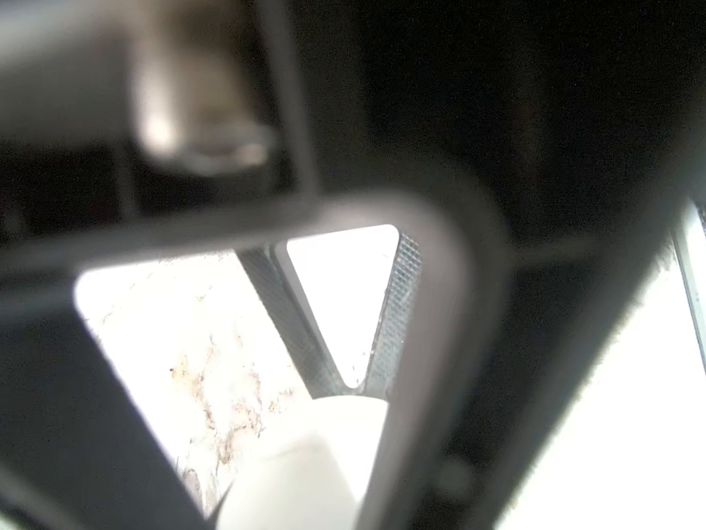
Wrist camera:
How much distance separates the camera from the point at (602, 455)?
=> About 20.6 cm
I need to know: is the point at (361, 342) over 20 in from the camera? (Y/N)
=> N
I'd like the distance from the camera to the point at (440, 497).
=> About 3.3 cm
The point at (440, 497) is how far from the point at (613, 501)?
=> About 24.0 cm
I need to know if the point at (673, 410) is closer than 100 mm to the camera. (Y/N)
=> N
